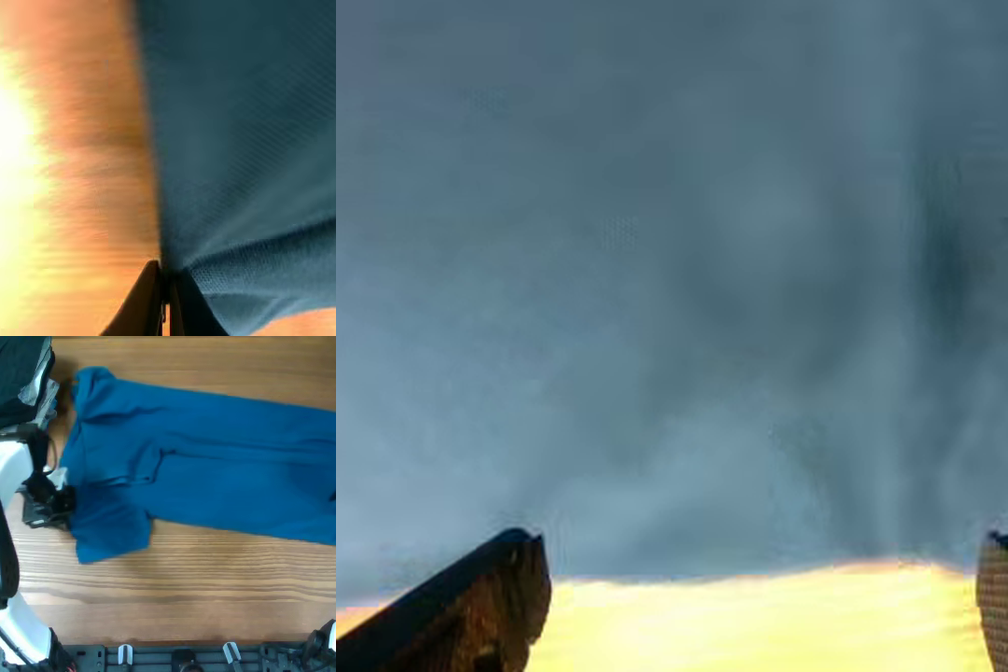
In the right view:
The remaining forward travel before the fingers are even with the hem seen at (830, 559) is 7.3 cm.
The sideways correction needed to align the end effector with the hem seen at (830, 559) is 1.9 cm right.
